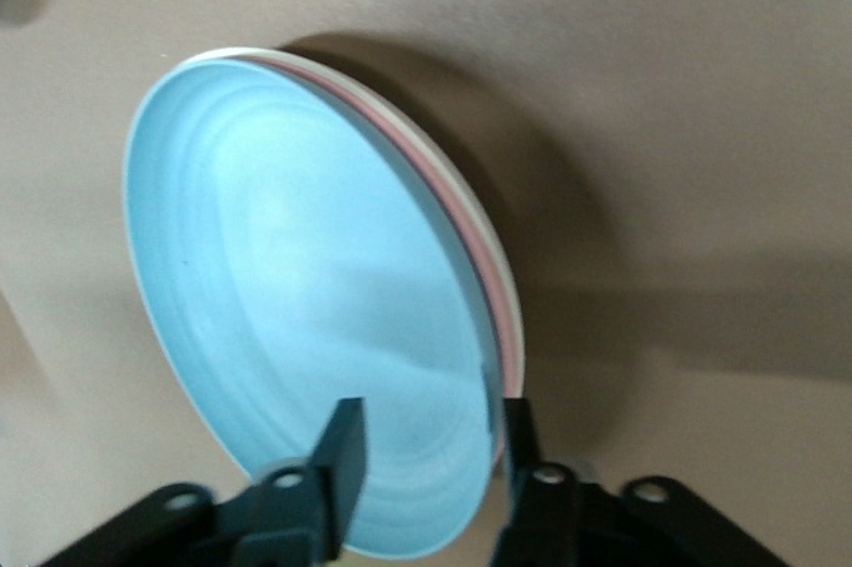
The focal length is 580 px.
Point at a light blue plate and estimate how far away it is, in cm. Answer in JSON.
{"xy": [307, 279], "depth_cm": 23.5}
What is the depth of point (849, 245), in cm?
15.7
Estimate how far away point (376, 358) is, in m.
0.231
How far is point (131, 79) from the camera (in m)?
0.270
